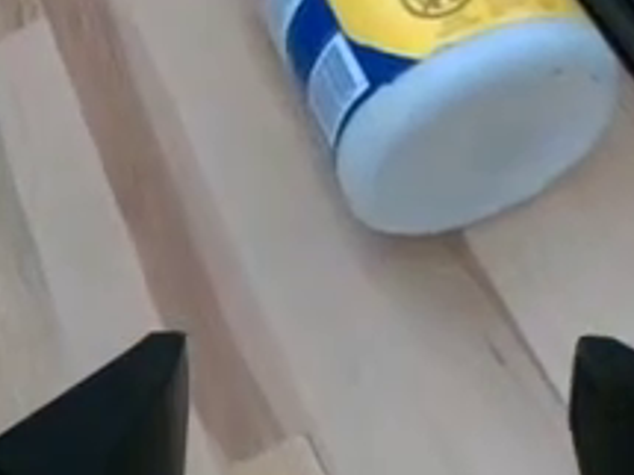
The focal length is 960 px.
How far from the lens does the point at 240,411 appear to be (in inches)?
15.33

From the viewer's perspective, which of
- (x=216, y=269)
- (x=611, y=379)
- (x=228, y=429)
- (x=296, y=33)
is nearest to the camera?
(x=611, y=379)

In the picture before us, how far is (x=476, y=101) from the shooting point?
0.31 m

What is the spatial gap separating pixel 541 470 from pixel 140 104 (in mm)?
251

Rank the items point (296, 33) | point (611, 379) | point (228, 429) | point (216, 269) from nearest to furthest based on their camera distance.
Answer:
point (611, 379), point (296, 33), point (228, 429), point (216, 269)

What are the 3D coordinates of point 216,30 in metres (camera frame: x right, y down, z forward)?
(-0.050, -0.102, 0.471)

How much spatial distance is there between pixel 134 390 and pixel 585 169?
1.092 feet

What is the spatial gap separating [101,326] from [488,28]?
0.706ft

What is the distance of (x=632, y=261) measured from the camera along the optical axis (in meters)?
0.37

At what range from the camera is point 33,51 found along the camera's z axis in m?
0.50

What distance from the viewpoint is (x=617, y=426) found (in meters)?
0.09

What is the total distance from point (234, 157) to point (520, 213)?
131 millimetres

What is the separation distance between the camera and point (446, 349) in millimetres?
378

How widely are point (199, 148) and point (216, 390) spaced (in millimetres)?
116

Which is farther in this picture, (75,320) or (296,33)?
(75,320)

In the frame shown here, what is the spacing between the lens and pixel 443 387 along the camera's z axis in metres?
0.37

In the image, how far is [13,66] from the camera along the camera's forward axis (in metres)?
0.50

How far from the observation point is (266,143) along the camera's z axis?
438mm

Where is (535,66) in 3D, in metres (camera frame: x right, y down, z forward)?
(0.070, -0.055, 0.311)

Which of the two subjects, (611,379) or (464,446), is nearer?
(611,379)

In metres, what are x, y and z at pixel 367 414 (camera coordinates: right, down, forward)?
(0.019, 0.068, 0.376)

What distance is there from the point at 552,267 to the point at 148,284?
0.17 metres

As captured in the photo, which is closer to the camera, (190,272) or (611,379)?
(611,379)
